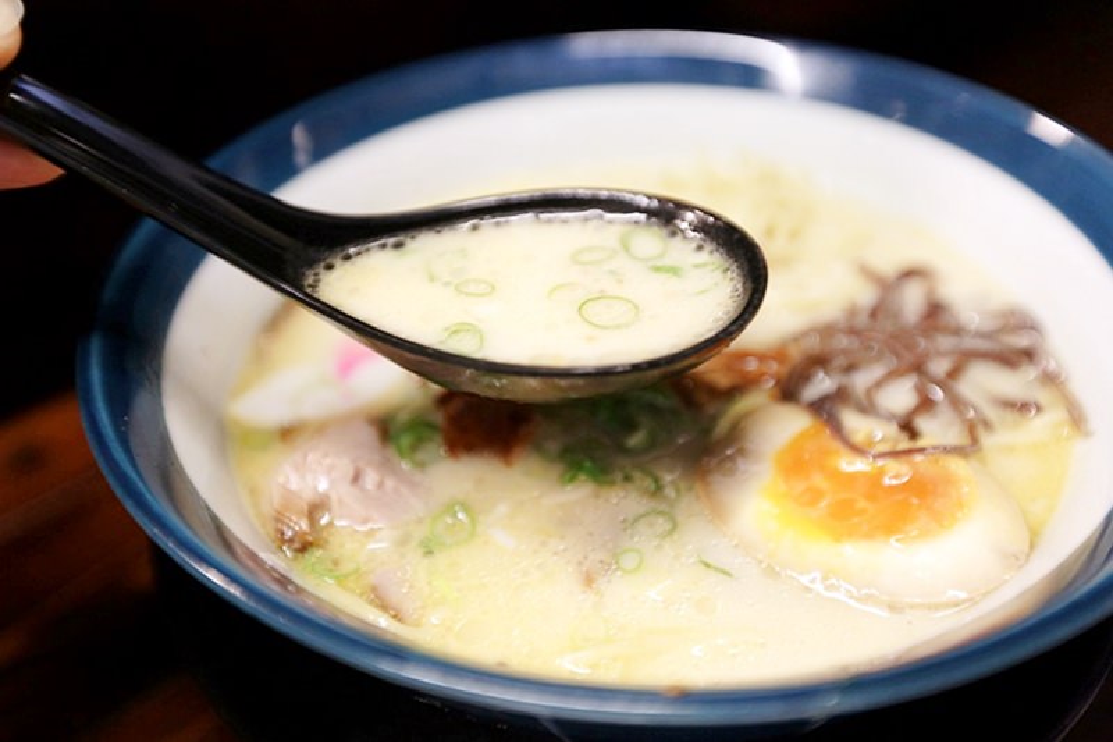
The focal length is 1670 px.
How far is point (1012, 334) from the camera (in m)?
0.301
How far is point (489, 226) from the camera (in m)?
0.294
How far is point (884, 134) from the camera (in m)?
0.335
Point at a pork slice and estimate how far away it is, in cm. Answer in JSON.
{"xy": [342, 485], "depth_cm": 27.1}
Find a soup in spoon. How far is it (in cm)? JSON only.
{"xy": [541, 291], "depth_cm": 28.0}
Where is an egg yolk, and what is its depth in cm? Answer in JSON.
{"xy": [864, 490], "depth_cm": 26.3}
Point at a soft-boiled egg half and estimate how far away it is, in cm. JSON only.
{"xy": [861, 512], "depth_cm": 26.0}
